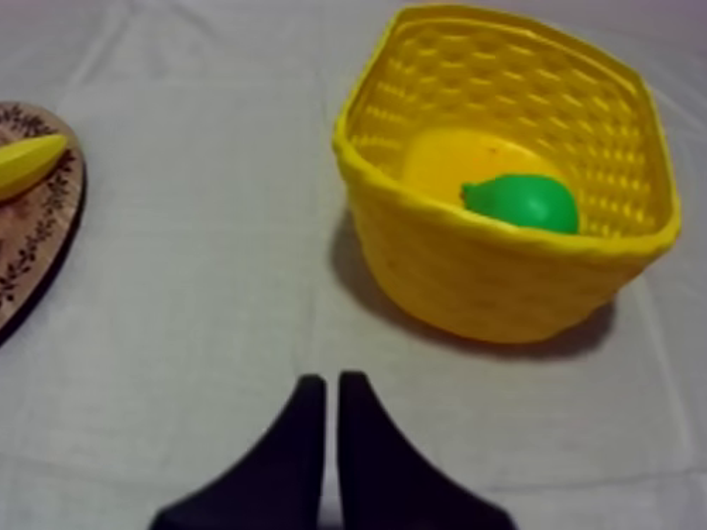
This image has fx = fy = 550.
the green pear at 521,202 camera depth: 299 millimetres
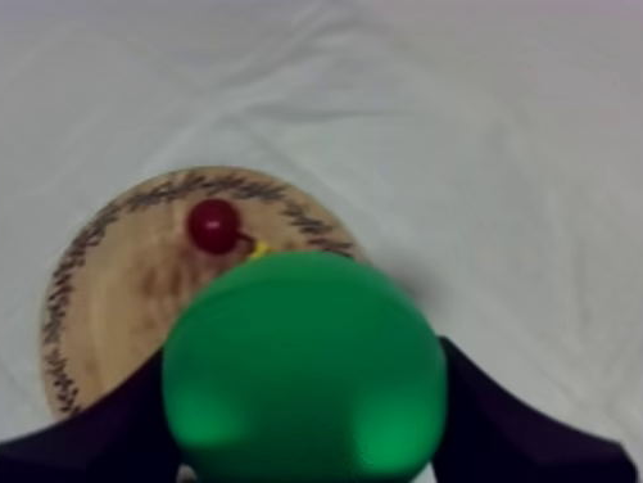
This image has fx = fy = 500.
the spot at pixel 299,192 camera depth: 439 millimetres
